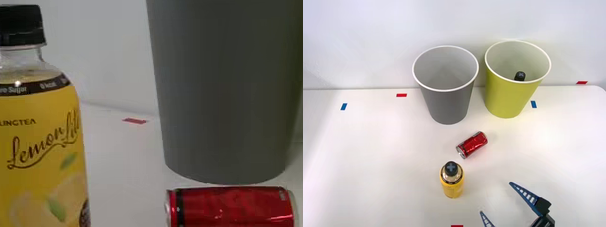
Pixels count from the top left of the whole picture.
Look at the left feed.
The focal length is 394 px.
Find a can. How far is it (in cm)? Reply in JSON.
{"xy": [230, 219], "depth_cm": 31.2}
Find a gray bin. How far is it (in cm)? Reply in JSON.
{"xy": [232, 73], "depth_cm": 39.9}
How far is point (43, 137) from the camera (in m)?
0.21
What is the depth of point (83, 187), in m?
0.24
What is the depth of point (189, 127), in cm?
44.9
